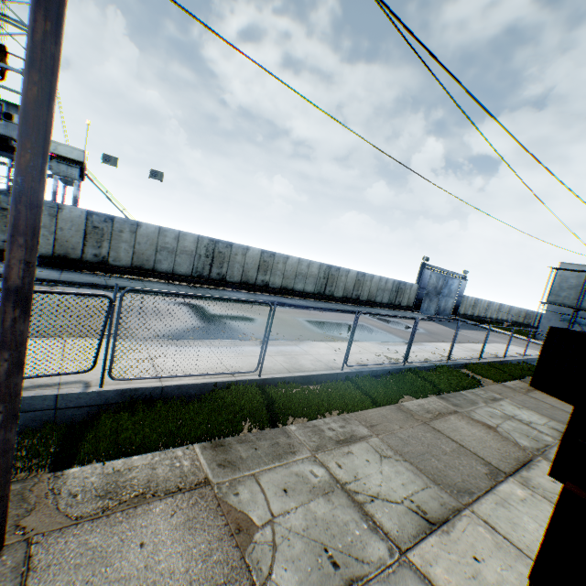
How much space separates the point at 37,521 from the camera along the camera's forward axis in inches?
130

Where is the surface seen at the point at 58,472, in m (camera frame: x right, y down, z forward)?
(-3.18, 2.42, 3.96)

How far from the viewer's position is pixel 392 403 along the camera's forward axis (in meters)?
8.82

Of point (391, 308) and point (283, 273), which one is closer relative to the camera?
point (283, 273)

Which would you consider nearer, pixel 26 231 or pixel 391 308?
pixel 26 231

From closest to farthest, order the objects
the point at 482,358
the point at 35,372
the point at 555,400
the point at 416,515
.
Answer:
the point at 416,515, the point at 35,372, the point at 555,400, the point at 482,358

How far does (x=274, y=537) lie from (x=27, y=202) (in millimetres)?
4545

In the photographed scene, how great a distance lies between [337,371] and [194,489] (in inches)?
261

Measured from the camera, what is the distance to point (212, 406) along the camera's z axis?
641 cm

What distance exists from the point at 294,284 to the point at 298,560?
2185 centimetres

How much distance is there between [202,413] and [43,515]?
2935mm

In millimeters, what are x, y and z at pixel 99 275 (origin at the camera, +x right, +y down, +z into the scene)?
(-10895, -1005, 16484)

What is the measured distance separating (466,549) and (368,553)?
1590 mm

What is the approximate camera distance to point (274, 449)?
541 centimetres

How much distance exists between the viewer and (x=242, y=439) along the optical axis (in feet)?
17.9

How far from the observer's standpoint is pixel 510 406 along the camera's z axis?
10.5 meters

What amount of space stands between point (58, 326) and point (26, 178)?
8.55 m

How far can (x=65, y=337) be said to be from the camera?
8398 millimetres

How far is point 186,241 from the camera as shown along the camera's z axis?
63.1ft

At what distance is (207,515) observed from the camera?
3.84 m

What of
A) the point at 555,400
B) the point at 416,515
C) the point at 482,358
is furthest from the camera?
the point at 482,358

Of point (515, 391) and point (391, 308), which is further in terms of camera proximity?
point (391, 308)

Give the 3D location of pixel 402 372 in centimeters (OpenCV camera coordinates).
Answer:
(446, 323, 1195)
